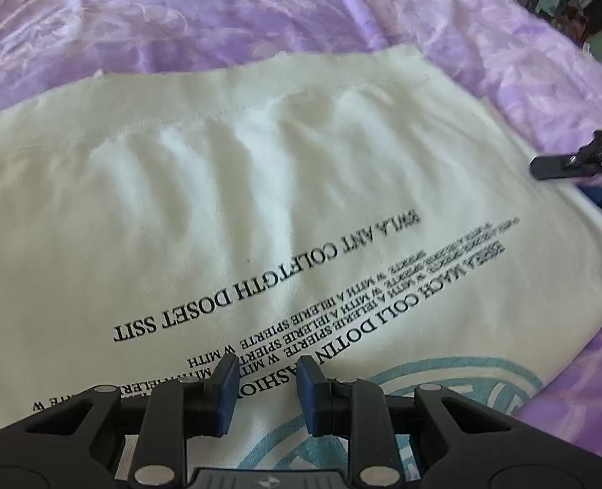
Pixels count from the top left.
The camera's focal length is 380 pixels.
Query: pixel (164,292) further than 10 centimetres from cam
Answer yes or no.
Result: yes
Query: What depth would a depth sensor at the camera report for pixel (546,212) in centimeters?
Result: It's roughly 23.7 centimetres from the lens.
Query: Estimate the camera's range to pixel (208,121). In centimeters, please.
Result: Somewhere near 24.3 centimetres.
